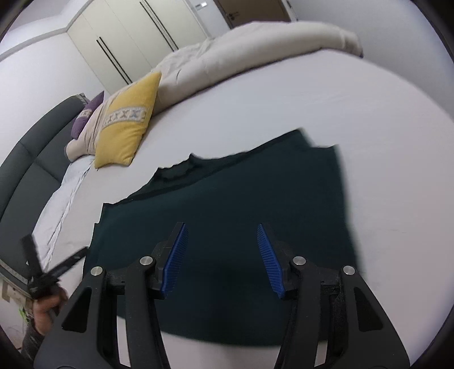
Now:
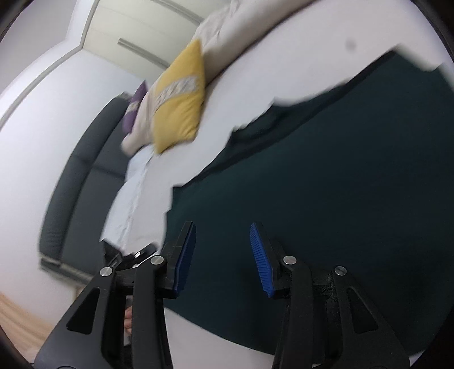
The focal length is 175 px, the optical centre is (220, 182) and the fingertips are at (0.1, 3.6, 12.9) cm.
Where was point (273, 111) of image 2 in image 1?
[190, 161]
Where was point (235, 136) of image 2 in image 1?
[159, 174]
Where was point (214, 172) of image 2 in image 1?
[138, 199]
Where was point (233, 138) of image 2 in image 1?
[157, 175]
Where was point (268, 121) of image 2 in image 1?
[185, 169]
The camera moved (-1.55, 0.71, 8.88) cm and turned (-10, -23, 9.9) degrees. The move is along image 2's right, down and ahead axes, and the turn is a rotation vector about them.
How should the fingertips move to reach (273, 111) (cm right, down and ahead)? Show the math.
Match in image 1: (190, 161)
Lens distortion: too large to triangulate
Depth: about 24.1 cm
Right of the camera: about 8.1 cm
Down from the camera: about -10.8 cm
Offset = (right, down, depth) - fingertips = (8.1, -10.8, 24.1) - (0.1, 3.6, 12.9) = (8.0, -14.4, 11.2) cm
Between the fingers? no
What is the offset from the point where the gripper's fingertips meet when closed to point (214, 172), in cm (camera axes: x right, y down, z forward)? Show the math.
Match in image 1: (138, 199)
Lens distortion: small
Without the rotation = (138, 199) rotated by (10, 23, -9.9) degrees = (215, 175)
Parallax in y = 175 - 172 = 3 px, too small to triangulate
Depth: about 30.7 cm
Right of the camera = (x - centre x) * depth / focal length = (214 - 220) * 30.7 / 175 = -1.1 cm
Down from the camera = (y - centre y) * depth / focal length = (172 - 182) * 30.7 / 175 = -1.8 cm
Offset = (right, down, depth) - fingertips = (-1.1, -1.8, 30.7) - (0.1, 3.6, 12.9) = (-1.2, -5.4, 17.8) cm
Between the fingers? no
